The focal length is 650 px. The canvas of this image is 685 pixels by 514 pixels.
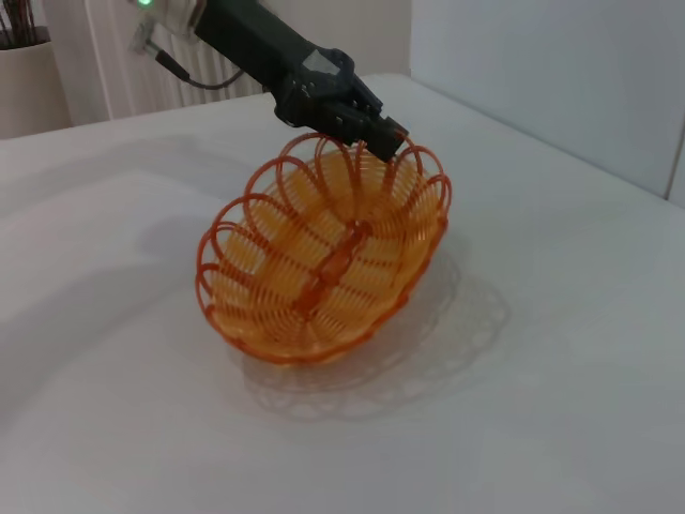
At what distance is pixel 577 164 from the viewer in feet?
1.791

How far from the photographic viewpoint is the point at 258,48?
37.7 centimetres

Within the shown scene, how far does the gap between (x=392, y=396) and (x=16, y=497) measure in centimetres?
17.2

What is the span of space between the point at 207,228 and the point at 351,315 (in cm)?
16.8

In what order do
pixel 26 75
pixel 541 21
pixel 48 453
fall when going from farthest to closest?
pixel 26 75, pixel 541 21, pixel 48 453

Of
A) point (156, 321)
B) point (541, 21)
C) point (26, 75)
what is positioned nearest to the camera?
point (156, 321)

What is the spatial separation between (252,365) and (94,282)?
0.142 meters

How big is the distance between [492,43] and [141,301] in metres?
0.413

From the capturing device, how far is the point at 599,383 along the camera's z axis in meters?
0.323

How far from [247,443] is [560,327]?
18.2cm

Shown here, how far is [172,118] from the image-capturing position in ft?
2.257

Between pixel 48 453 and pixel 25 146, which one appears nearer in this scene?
pixel 48 453

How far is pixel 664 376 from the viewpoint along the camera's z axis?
326mm

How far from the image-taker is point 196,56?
152.6 cm

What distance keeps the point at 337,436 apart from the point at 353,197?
0.532ft

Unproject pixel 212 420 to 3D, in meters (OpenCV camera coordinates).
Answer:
(-0.066, 0.078, 0.312)

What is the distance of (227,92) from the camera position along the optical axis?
1671mm

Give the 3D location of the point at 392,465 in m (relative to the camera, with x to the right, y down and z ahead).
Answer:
(0.019, 0.091, 0.285)

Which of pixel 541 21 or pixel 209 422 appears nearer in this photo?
pixel 209 422

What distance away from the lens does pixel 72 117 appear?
59.24 inches

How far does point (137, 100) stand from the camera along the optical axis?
4.731ft

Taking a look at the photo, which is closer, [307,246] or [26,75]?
[307,246]

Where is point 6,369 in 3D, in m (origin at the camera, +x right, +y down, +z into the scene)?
(-0.184, 0.060, 0.351)
